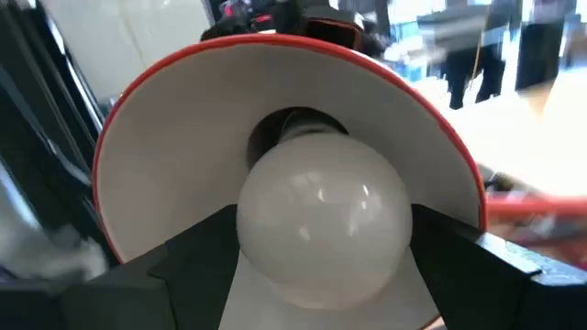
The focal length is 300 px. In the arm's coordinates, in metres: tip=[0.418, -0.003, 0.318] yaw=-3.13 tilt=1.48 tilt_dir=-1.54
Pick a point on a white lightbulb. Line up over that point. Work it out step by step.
White lightbulb: pixel (320, 220)
Where the gripper would land: (326, 216)
Offset right in the picture ≈ 0.000 m
Offset up in the picture ≈ -0.025 m
Picture right, in the arm's axes = (cos(yaw), sin(yaw)) = (cos(-3.13), sin(-3.13)) = (-1.000, -0.012)
Picture up, in the arm's axes = (-sin(yaw), cos(yaw)) = (0.012, -1.000)
Move = offset right · picture right + offset up · picture up = 0.000 · (-1.000, -0.012) + (-0.025) · (0.012, -1.000) = (0.000, 0.025) m
Target = tip + move = (0.418, -0.003) + (0.000, 0.025) = (0.418, 0.022) m
Length of the move = √(0.000² + 0.025²) = 0.025 m
Lined up to begin with (within 0.02 m)? 0.025 ≥ 0.02, so no
